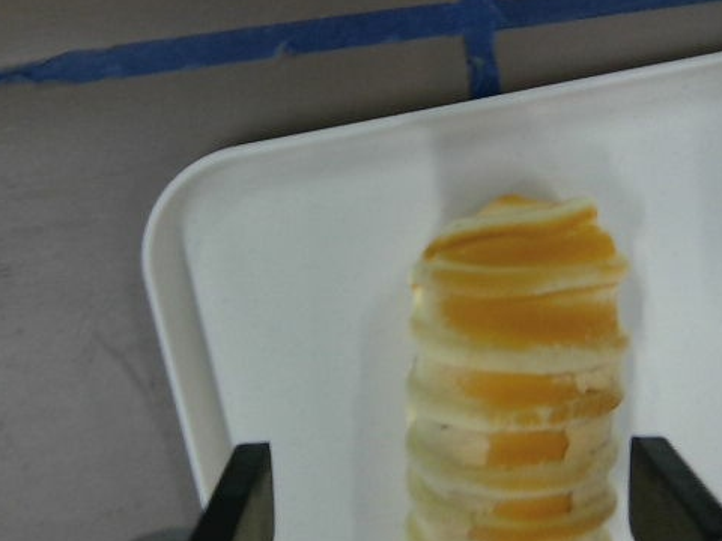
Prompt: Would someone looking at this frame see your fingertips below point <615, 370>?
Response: Yes.

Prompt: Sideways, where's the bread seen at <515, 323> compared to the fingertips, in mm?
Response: The lateral move that lines the hand up with the bread seen at <515, 323> is 21 mm right.

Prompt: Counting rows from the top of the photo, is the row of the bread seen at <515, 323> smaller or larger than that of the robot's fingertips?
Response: The row number is smaller for the bread seen at <515, 323>.

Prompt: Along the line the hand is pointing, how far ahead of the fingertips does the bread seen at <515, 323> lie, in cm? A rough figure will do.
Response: To be level with the bread seen at <515, 323>, the gripper must still advance 4 cm.

